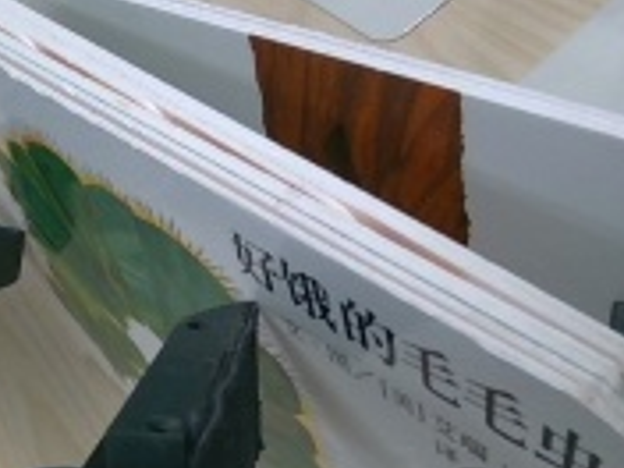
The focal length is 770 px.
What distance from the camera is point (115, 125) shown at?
0.346 feet

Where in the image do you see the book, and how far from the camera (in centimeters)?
(324, 324), 9.2 centimeters

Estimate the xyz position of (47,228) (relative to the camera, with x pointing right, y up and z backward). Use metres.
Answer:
(-0.064, 0.001, -0.192)

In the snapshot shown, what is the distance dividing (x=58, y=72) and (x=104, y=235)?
0.04 m

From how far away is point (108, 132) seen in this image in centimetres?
10.6

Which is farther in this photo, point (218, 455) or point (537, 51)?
point (537, 51)

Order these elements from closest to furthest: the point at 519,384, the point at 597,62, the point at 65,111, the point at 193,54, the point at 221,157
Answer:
the point at 519,384, the point at 221,157, the point at 65,111, the point at 193,54, the point at 597,62

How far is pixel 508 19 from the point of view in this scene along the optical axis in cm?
28.6

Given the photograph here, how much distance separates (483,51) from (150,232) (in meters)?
0.19

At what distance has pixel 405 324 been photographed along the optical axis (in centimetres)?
7.8

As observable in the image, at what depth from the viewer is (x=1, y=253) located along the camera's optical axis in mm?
199

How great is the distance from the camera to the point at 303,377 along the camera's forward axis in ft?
0.36

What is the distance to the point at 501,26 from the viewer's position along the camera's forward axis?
286 mm

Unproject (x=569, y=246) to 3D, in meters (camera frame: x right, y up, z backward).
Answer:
(0.035, -0.002, -0.104)

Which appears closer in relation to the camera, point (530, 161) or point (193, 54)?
point (530, 161)

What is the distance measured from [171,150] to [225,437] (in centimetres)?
3.8

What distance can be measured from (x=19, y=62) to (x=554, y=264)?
0.09 m

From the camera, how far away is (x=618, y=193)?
9.3 cm
